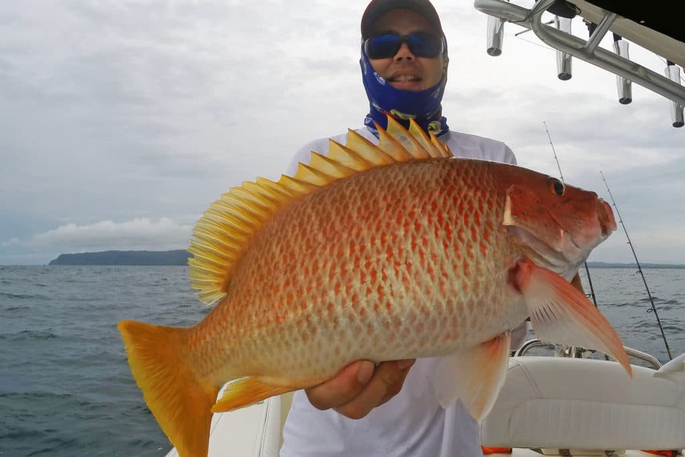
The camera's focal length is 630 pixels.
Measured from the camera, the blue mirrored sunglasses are 1.141 meters away.
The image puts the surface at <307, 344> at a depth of 0.751 meters.
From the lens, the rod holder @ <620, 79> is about 2.006 meters away.
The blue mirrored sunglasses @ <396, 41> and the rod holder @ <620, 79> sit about 1.181 meters from each other.
